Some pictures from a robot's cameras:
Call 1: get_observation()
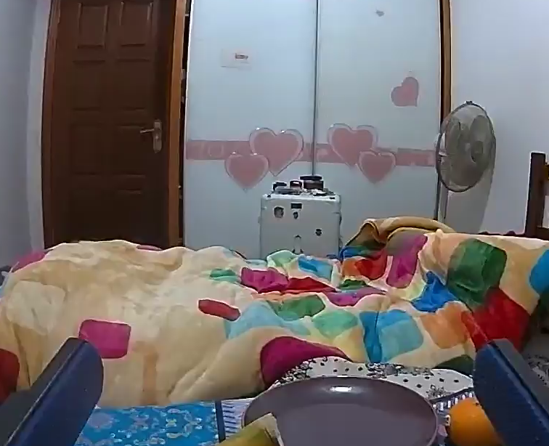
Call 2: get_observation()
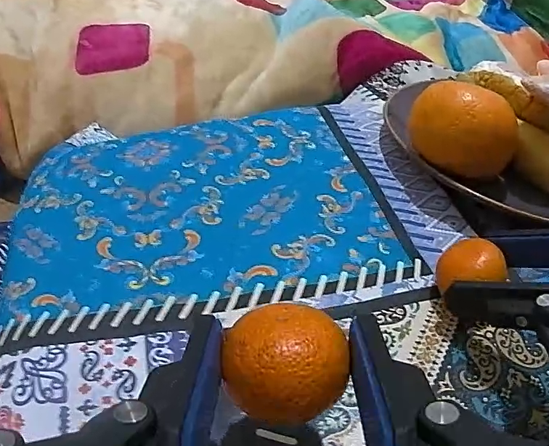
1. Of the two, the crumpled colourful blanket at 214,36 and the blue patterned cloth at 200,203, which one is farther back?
The crumpled colourful blanket
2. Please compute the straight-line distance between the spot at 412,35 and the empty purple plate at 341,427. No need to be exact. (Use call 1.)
2.4 metres
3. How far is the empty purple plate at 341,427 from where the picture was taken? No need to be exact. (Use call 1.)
0.4 metres
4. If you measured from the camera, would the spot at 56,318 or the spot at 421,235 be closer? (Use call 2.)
The spot at 56,318
